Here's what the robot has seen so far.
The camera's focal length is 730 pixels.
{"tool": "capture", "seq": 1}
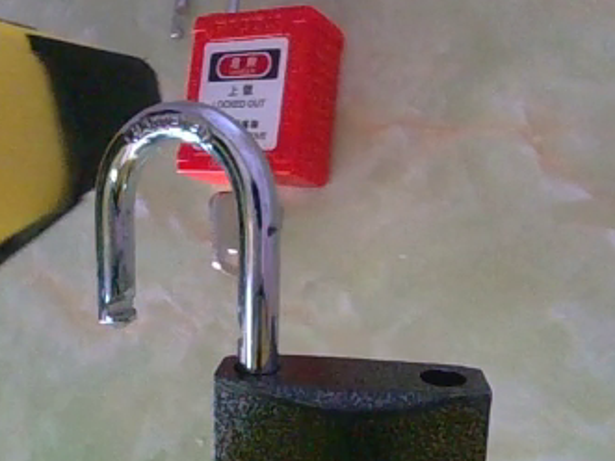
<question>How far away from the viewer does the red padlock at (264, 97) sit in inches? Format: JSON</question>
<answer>{"result_in": 7.5}</answer>
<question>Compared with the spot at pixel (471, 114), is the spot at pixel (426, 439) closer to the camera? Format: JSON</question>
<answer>{"result": true}</answer>
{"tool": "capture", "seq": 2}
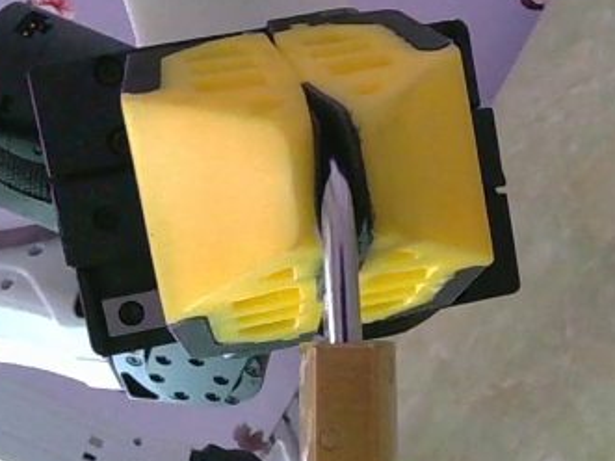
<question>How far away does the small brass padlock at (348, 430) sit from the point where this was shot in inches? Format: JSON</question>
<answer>{"result_in": 3.0}</answer>
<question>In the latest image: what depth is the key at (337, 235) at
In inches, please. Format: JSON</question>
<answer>{"result_in": 3.2}</answer>
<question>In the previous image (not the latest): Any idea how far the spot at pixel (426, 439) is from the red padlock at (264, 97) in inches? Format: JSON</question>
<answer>{"result_in": 5.1}</answer>
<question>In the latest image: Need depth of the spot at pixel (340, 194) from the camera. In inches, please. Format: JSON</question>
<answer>{"result_in": 3.2}</answer>
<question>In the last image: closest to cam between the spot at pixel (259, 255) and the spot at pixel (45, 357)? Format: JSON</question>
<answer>{"result": "spot at pixel (259, 255)"}</answer>
